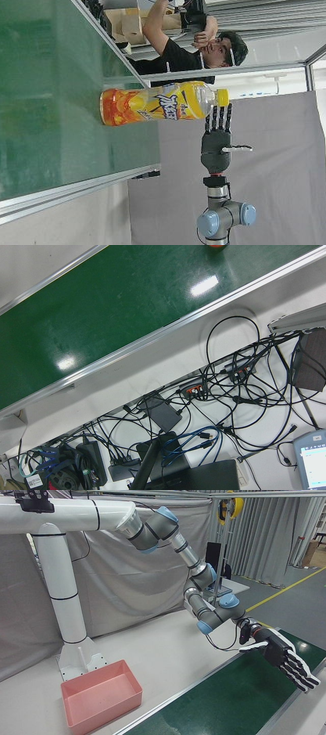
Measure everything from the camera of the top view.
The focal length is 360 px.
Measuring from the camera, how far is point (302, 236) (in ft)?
5.334

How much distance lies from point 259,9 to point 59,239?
2385 millimetres

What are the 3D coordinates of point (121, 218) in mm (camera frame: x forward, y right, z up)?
(1546, -174, -403)

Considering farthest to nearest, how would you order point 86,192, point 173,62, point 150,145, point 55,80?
point 173,62
point 150,145
point 86,192
point 55,80

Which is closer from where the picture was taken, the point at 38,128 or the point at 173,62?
the point at 38,128

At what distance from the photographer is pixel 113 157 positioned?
673mm

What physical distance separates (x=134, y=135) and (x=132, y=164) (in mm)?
87

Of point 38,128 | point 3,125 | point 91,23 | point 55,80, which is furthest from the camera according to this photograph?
point 91,23

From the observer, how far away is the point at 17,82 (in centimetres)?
33.2

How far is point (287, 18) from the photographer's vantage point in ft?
9.271

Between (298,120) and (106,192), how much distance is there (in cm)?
94.0

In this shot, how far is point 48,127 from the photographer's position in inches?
15.38

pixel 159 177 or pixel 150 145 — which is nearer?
pixel 150 145

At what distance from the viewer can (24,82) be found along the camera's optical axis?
1.135ft

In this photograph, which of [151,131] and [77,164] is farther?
[151,131]

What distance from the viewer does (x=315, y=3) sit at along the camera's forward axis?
2.617 m

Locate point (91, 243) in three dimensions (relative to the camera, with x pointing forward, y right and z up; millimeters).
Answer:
(1128, -218, -370)

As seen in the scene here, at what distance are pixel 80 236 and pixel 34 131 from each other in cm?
76.0

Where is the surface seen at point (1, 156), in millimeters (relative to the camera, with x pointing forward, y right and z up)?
(295, -129, -27)

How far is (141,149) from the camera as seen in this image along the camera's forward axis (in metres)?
1.017

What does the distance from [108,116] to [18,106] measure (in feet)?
0.970

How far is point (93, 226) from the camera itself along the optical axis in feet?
3.801

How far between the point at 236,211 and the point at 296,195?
55.0cm
